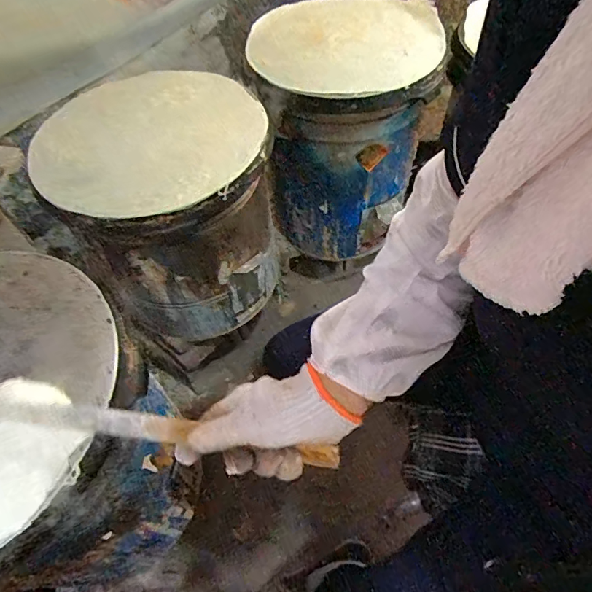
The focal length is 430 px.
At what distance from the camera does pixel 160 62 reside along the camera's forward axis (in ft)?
4.516

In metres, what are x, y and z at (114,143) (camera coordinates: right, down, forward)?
(-0.304, -0.254, 0.715)

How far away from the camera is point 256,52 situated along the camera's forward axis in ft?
2.909

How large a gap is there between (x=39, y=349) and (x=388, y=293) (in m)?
0.399

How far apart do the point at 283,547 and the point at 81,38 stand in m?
1.355

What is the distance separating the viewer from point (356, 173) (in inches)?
37.81

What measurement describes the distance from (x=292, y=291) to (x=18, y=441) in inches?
37.26

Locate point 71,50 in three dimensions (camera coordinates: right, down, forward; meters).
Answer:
(-0.570, -0.621, 1.079)

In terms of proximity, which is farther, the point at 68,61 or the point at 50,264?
the point at 68,61

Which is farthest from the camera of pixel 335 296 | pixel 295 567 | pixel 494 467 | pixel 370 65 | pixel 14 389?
pixel 335 296

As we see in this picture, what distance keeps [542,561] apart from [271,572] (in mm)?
757

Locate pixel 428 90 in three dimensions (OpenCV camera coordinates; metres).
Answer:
(0.254, -0.397, 0.834)

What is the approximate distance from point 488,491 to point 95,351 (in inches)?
19.27

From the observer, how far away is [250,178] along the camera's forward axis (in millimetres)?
686

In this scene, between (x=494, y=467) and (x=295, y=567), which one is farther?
(x=295, y=567)

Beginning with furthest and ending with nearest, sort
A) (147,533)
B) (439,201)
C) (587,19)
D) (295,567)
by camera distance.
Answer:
1. (295,567)
2. (147,533)
3. (439,201)
4. (587,19)

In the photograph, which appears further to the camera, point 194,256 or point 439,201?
point 194,256

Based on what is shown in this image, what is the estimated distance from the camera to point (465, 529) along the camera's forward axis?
0.500 metres

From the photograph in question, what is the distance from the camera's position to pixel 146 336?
1.045 metres

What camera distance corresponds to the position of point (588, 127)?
0.565 ft

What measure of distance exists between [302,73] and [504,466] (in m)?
0.741

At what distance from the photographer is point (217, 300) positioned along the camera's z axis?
863 millimetres

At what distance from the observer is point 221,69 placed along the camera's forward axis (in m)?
1.562
